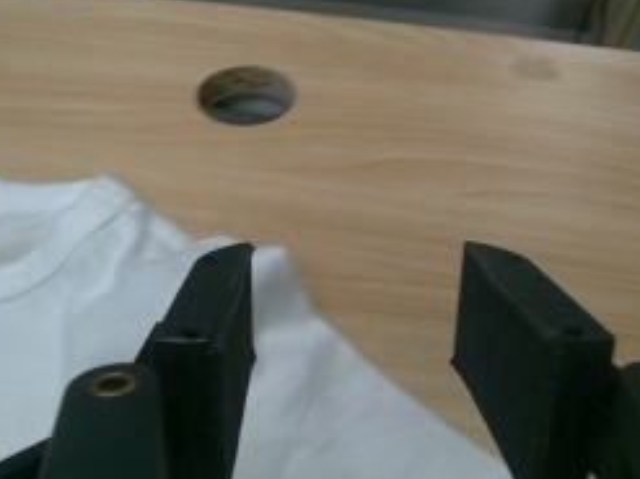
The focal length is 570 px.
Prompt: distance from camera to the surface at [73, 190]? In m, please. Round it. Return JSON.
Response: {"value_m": 0.23}

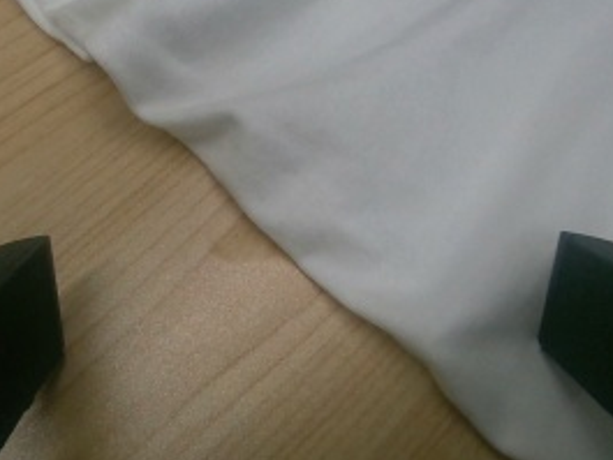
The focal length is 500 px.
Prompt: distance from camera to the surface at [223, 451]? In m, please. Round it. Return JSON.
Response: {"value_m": 0.09}

